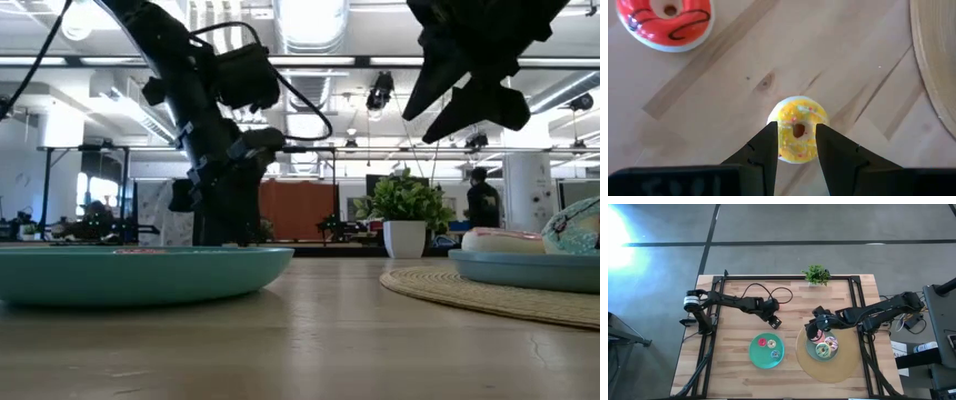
**Question:** is the small yellow donut at (x=797, y=133) more distant from the lens than point (x=863, y=107)
**Answer:** no

**Question:** Order point (x=747, y=150) and point (x=686, y=77) by distance to the camera: which is closest?
**Answer:** point (x=747, y=150)

**Question:** Camera-to-point (x=740, y=151) range? No need to be exact. Spell it out.
**Answer:** seven centimetres

